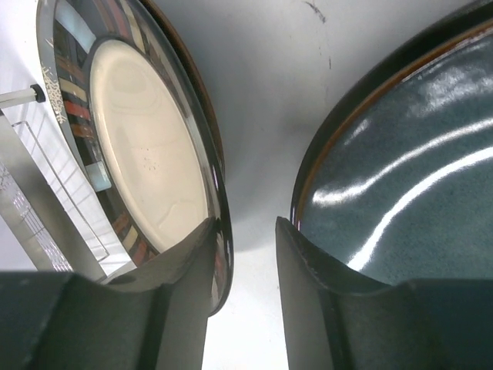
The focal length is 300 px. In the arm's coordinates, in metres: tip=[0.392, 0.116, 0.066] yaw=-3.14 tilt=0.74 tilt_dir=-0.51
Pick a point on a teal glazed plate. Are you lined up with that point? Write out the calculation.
Teal glazed plate: pixel (400, 170)
Going straight down, the gripper lands at: (300, 182)
Offset right in the image ≈ 0.056 m
Offset up in the image ≈ 0.036 m
Image right, in the arm's axes = (cos(yaw), sin(yaw)) = (cos(-3.14), sin(-3.14)) = (-1.000, -0.002)
Image up, in the arm's axes = (-sin(yaw), cos(yaw)) = (0.002, -1.000)
Move = offset right * image right + offset up * image up = 0.056 * (-1.000, -0.002) + 0.036 * (0.002, -1.000) = (-0.056, -0.036) m
New position = tip + move = (0.392, 0.116) + (-0.056, -0.036) = (0.336, 0.080) m
Length of the move = sqrt((-0.056)^2 + (-0.036)^2) = 0.067 m
Lined up (within 0.02 m)? 0.067 >= 0.02, so no
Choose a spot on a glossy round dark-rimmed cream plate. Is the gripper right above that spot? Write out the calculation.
Glossy round dark-rimmed cream plate: pixel (147, 154)
Going straight down, the gripper lands at: (300, 182)
Offset right in the image ≈ -0.123 m
Offset up in the image ≈ -0.007 m, after correcting for the viewing angle (in raw pixels, the point is above the landing spot)
Image right, in the arm's axes = (cos(yaw), sin(yaw)) = (cos(-3.14), sin(-3.14)) = (-1.000, -0.002)
Image up, in the arm's axes = (-sin(yaw), cos(yaw)) = (0.002, -1.000)
Move = offset right * image right + offset up * image up = -0.123 * (-1.000, -0.002) + (-0.007) * (0.002, -1.000) = (0.123, 0.007) m
New position = tip + move = (0.392, 0.116) + (0.123, 0.007) = (0.515, 0.123) m
Length of the move = sqrt(0.123^2 + 0.007^2) = 0.123 m
Lined up (within 0.02 m)? 0.123 >= 0.02, so no
